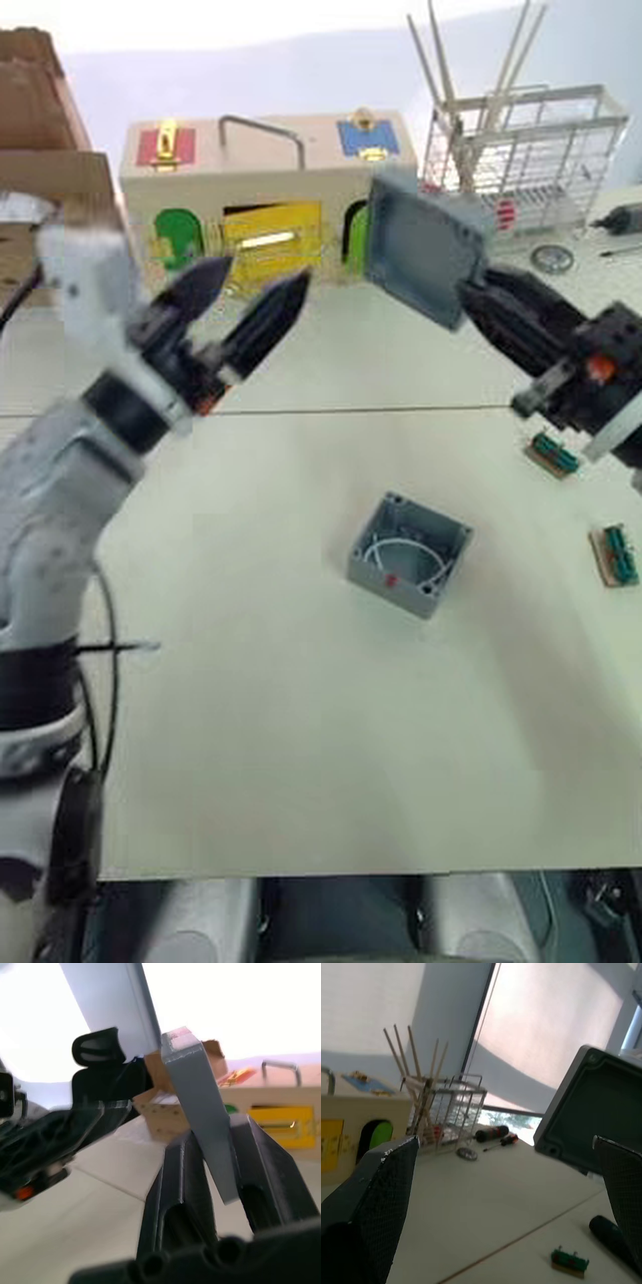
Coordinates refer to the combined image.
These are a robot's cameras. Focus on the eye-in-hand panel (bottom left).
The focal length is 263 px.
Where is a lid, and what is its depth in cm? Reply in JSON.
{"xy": [200, 1111], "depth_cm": 9.5}
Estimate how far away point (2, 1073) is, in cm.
20.2
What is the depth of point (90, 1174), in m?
0.50
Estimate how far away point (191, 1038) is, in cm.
10.1
